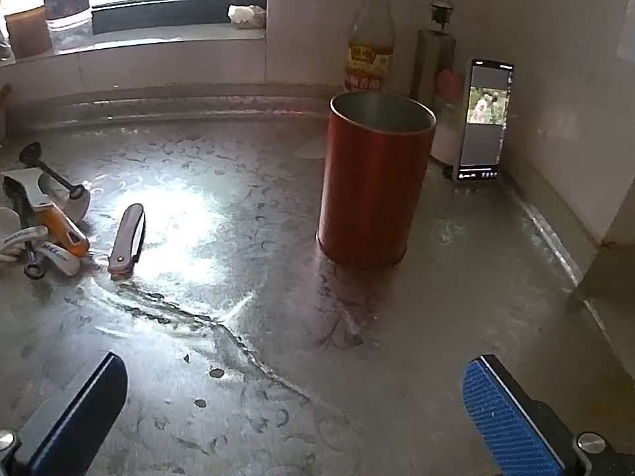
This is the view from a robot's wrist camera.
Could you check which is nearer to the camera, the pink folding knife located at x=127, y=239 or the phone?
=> the pink folding knife
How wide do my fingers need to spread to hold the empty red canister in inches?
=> 3.2 inches
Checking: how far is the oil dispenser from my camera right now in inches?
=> 19.7 inches
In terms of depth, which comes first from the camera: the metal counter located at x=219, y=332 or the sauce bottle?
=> the metal counter
